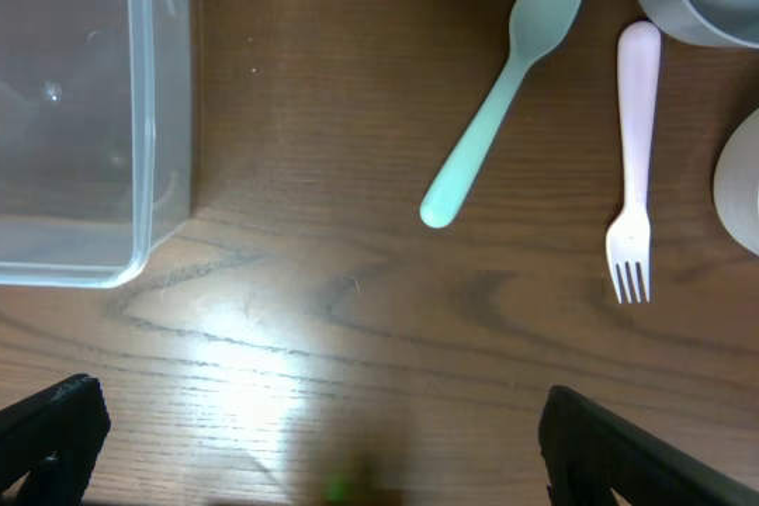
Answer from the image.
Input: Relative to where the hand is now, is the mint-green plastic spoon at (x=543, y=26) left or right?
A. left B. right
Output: B. right
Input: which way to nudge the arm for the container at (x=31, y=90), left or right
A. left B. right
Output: A. left
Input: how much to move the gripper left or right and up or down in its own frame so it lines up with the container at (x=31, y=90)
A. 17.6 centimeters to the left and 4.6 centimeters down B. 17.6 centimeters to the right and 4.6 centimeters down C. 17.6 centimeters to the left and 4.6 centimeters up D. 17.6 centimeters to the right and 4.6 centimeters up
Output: C. 17.6 centimeters to the left and 4.6 centimeters up
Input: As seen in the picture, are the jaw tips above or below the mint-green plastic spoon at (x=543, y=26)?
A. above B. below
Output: B. below
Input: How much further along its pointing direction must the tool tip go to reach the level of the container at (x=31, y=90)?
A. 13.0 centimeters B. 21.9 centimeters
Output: B. 21.9 centimeters
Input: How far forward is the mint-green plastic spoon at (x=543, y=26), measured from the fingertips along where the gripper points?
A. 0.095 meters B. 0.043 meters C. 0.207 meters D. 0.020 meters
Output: C. 0.207 meters
